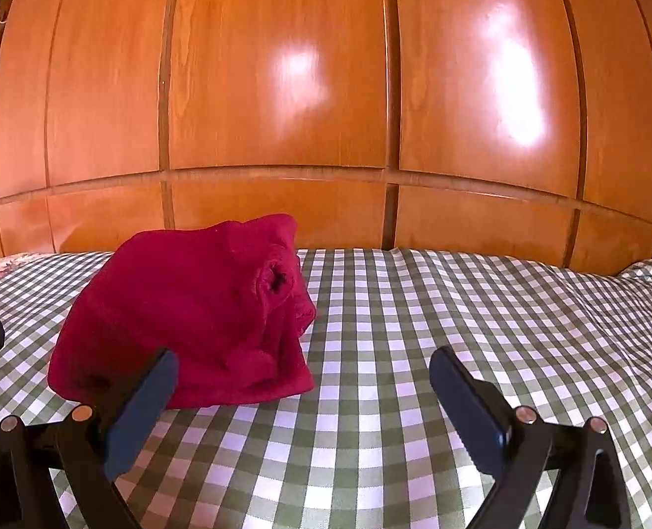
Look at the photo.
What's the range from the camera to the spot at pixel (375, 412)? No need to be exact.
roughly 18 cm
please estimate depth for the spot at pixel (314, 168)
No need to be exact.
roughly 44 cm
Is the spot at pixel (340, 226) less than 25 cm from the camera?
no
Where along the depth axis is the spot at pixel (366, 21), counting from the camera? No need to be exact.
roughly 34 cm
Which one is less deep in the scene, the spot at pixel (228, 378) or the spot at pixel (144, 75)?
the spot at pixel (228, 378)
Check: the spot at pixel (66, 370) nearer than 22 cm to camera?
yes
